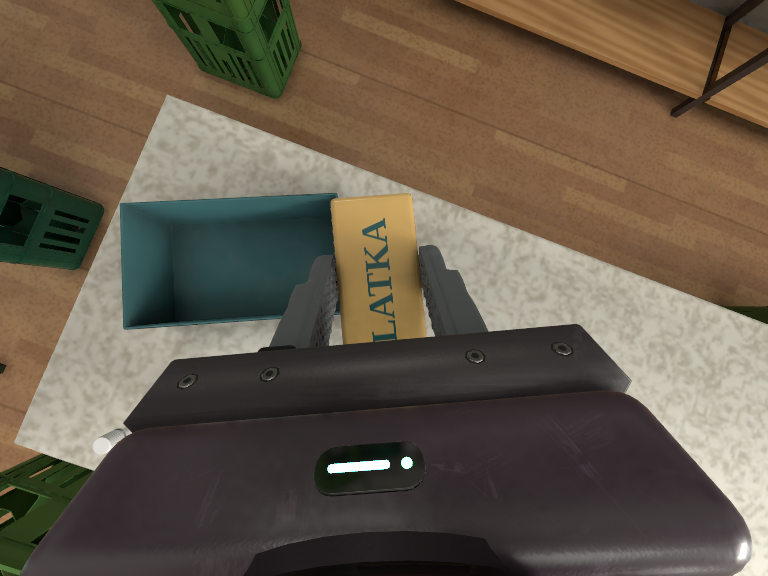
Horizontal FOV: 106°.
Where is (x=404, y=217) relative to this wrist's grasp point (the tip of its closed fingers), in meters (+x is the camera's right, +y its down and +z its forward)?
(0.014, -0.026, -0.006)

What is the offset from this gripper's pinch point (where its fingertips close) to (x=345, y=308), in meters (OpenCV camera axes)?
(-0.017, 0.023, -0.011)

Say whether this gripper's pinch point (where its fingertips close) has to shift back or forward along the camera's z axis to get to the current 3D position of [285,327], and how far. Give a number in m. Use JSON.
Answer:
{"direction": "back", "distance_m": 0.056}

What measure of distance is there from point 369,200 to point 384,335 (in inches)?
2.85

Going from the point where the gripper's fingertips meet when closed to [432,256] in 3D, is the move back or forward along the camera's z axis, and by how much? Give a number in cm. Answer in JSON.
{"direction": "back", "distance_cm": 2.0}

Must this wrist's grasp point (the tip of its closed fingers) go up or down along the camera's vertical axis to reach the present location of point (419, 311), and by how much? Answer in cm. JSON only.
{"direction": "down", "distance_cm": 2.5}

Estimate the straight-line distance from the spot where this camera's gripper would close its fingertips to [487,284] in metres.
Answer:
0.31

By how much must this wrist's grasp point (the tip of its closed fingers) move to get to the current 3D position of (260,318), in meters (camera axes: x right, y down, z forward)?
(-0.134, 0.046, 0.161)

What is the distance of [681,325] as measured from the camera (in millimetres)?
440

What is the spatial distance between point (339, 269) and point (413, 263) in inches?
1.55

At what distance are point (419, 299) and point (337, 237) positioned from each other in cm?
5.5

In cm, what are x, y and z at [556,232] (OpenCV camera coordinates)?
(73.7, -23.7, 124.8)

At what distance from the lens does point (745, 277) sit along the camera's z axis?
128.4 cm

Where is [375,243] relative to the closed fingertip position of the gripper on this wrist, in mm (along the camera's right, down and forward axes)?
(-1, -11, -8)

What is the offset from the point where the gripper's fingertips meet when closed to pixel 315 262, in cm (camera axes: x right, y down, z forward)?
(-3.2, -0.1, -1.2)

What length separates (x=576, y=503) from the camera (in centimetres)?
4.4

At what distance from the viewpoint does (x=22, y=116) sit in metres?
1.15

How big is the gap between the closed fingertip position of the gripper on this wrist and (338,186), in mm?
298

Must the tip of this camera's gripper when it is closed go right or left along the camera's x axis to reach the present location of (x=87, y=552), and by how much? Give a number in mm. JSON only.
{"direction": "left", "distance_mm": 42}

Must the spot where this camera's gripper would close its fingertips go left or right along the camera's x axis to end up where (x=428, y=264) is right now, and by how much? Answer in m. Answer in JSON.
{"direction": "right", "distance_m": 0.025}
